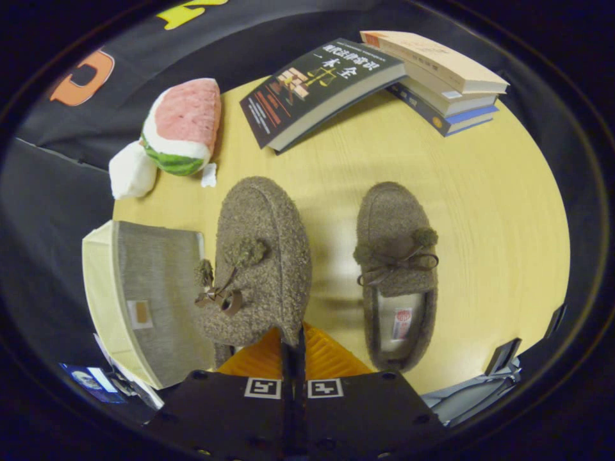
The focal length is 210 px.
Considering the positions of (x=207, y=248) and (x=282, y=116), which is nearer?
(x=282, y=116)

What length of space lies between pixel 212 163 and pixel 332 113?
0.801 ft

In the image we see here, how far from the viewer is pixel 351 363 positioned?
3.18 inches

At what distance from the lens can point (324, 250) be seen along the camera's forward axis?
266mm

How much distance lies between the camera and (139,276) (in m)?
0.184

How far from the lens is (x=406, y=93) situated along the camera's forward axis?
23.4cm

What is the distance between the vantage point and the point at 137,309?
16.3cm

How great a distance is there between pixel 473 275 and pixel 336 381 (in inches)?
9.77

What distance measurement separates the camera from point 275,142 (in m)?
0.279

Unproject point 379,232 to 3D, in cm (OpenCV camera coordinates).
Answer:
(6.7, 0.2, 18.3)

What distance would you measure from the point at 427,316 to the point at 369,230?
11.1cm

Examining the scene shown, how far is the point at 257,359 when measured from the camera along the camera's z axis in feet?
0.275

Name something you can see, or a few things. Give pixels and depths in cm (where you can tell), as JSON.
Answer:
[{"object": "grey storage box", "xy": [155, 301], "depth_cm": 19.6}, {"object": "pale wooden table", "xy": [482, 211]}, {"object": "dark book", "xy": [321, 89], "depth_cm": 22.5}, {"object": "watermelon plush", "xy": [177, 128], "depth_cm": 25.5}]

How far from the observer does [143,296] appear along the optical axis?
7.11 inches

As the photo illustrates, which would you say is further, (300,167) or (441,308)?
(300,167)

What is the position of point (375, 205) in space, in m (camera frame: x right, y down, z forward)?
(0.067, -0.028, 0.195)

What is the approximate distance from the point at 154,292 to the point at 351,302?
25.7 cm

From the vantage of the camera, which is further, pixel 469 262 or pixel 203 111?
pixel 203 111
